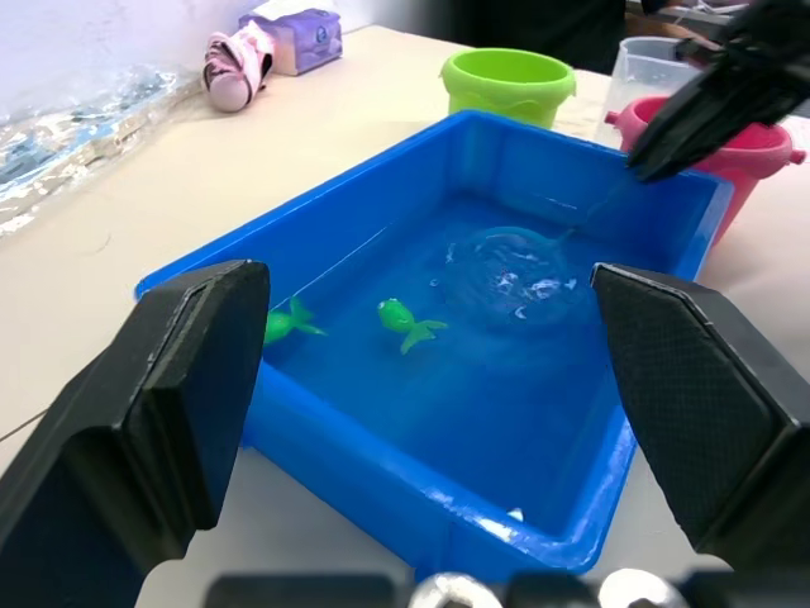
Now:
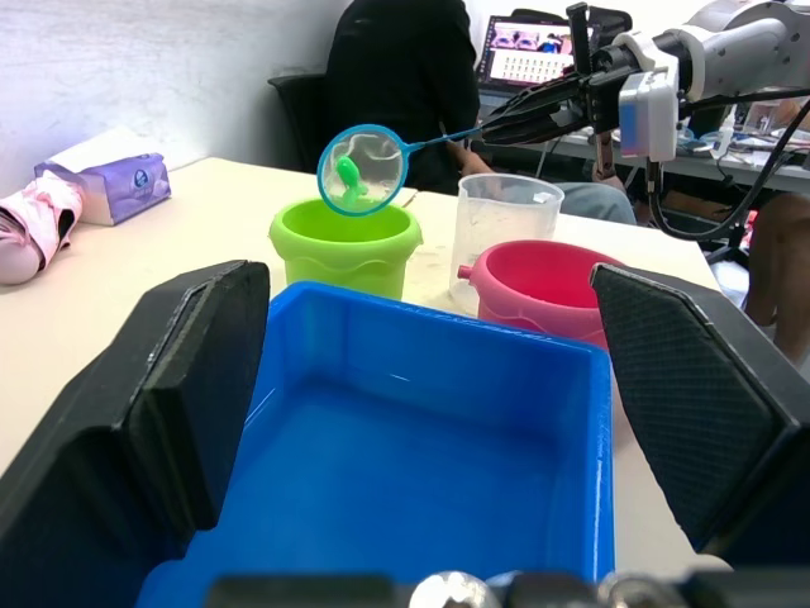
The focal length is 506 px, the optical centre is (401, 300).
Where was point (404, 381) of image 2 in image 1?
[543, 202]
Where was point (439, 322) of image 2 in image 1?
[583, 148]
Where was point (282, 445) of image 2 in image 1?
[439, 235]
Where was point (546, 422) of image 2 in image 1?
[662, 244]
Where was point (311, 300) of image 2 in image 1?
[474, 125]
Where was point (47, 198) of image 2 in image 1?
[255, 42]
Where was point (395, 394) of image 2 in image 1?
[533, 213]
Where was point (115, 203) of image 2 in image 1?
[300, 54]
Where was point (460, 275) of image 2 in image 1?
[606, 120]
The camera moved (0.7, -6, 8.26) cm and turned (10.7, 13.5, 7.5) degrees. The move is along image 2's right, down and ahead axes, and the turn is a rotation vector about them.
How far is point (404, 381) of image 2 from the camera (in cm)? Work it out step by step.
Match in image 1: (543, 202)
Lens distortion: small
Corrected for the turn = (543, 202) rotated by (-10.7, -13.5, -7.5) degrees = (412, 290)
Parallax in y = 290 - 381 = -91 px
Pixels from centre = 290 - 300 = -10 px
Depth = (focal length * move down - pixels from centre * move ahead) / parallax = (506 * (-6) - (-10) * 8.26) / (-91) = (-3036 - (-82.6)) / (-91) = -2953.4 / (-91) = 32.5 cm
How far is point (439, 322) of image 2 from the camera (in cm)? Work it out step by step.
Match in image 1: (583, 148)
Lens distortion: small
Corrected for the turn = (583, 148) rotated by (-10.7, -13.5, -7.5) degrees = (439, 239)
Parallax in y = 239 - 322 = -83 px
Pixels from centre = 239 - 300 = -61 px
Depth = (focal length * move down - pixels from centre * move ahead) / parallax = (506 * (-6) - (-61) * 8.26) / (-83) = (-3036 - (-503.86)) / (-83) = -2532.14 / (-83) = 30.5 cm
